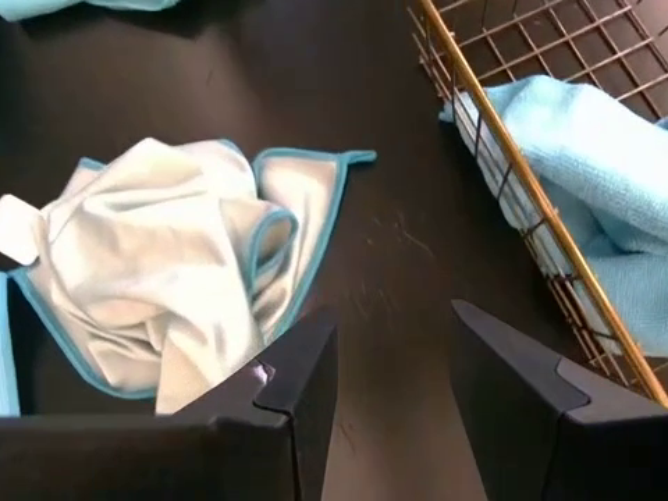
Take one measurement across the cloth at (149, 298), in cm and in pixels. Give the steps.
Actual span ≈ 17.3 cm
Endpoints: (104, 390), (227, 144)
Span in pixels = √((227 − 104)² + (390 − 144)²) = 275 px
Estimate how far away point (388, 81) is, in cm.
31.8
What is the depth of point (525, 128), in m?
0.237
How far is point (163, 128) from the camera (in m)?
0.316
